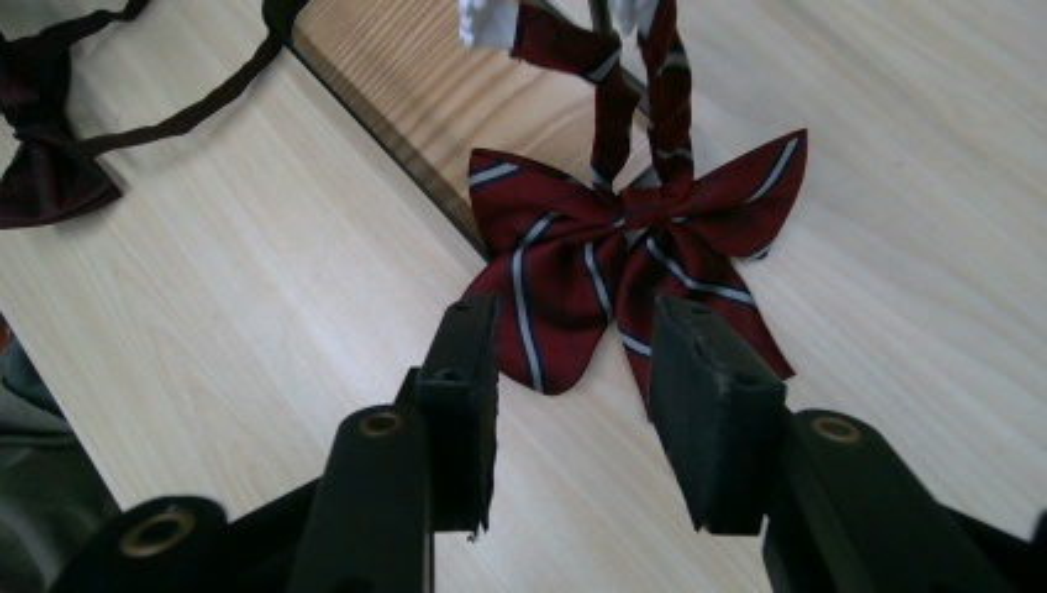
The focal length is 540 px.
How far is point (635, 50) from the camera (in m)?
0.26
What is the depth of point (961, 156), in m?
0.23
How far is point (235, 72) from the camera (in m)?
0.28
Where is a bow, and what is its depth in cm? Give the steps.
Pixel: (593, 248)
Endpoints: (469, 193), (793, 200)
Size in pixels = sqrt((793 - 469)**2 + (200 - 193)**2) = 324 px
True size ~ 12.6 cm
Distance from the camera = focal length * true size / size in pixels = 540 * 12.6 / 324 = 21.0 cm
